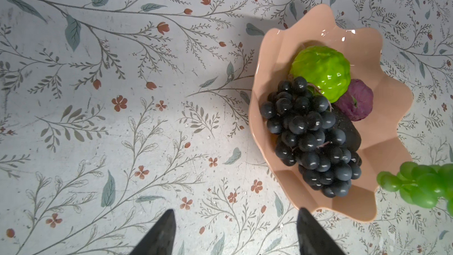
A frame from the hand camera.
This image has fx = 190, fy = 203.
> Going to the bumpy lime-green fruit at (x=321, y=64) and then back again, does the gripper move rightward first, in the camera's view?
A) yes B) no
A
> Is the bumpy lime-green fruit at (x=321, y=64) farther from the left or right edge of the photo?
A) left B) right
A
